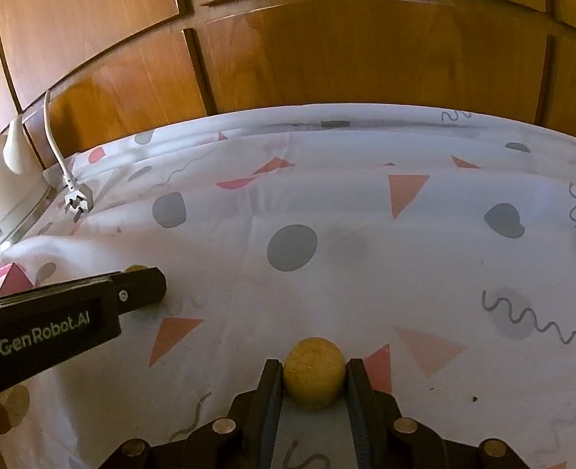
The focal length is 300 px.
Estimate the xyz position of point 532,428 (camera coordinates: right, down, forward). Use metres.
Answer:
(0.101, 0.075, 0.074)

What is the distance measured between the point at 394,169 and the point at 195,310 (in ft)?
0.466

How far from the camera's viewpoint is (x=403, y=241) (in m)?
0.163

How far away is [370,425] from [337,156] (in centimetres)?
21.0

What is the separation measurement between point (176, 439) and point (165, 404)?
1.8 centimetres

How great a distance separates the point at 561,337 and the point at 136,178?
0.381m

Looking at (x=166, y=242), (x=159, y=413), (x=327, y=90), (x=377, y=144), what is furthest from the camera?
(x=327, y=90)

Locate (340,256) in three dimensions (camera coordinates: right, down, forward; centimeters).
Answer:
(2.8, 1.2, 16.4)

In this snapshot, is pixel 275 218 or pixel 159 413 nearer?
pixel 159 413

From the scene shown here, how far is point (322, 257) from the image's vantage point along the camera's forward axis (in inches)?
6.52

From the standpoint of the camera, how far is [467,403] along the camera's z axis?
0.093 m

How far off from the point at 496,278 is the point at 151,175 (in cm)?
31.3

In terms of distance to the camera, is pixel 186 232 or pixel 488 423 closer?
pixel 488 423

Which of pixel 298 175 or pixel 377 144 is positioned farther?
pixel 377 144

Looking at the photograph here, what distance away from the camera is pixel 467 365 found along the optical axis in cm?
10.5

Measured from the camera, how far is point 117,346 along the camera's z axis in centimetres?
14.2

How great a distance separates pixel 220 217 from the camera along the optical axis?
0.664ft

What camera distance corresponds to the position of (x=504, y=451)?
0.049 metres

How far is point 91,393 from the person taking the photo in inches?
4.73

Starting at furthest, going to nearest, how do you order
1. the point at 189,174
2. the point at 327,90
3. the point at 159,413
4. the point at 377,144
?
the point at 327,90 → the point at 189,174 → the point at 377,144 → the point at 159,413

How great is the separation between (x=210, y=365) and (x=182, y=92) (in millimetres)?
317

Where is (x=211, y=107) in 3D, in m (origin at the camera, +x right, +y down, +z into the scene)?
(-0.091, -0.153, 0.333)

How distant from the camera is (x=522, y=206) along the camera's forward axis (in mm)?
158
